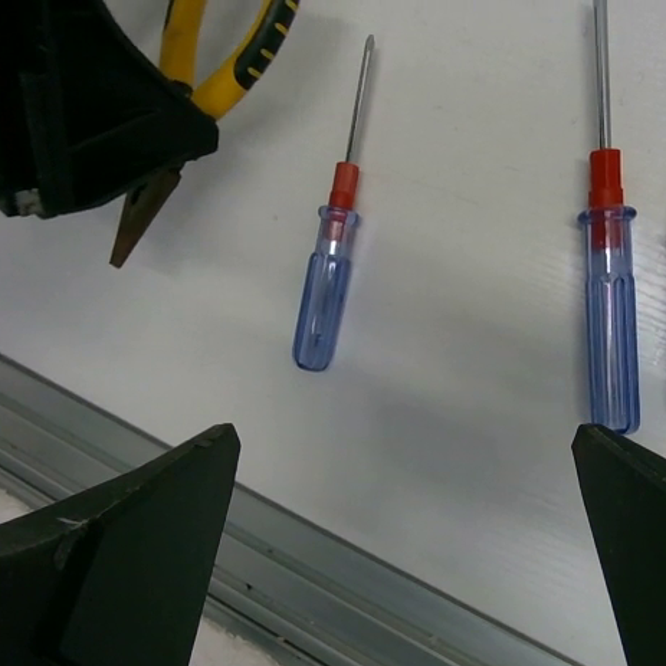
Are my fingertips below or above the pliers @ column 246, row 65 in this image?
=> below
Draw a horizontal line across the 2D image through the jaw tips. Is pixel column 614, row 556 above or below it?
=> below
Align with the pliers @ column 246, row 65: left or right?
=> left
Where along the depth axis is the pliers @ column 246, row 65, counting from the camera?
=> about 22.5 cm
